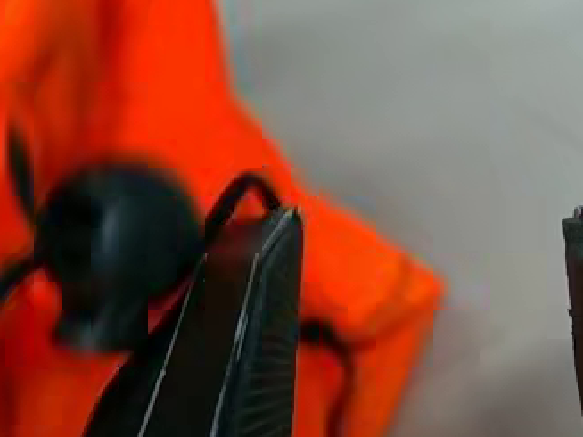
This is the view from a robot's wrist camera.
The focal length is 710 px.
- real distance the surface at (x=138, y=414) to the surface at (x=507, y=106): 0.265 metres
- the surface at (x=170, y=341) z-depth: 0.073 metres
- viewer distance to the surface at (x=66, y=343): 0.074 metres
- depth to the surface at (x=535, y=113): 0.294 metres
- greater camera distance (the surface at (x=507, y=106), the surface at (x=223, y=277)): the surface at (x=507, y=106)
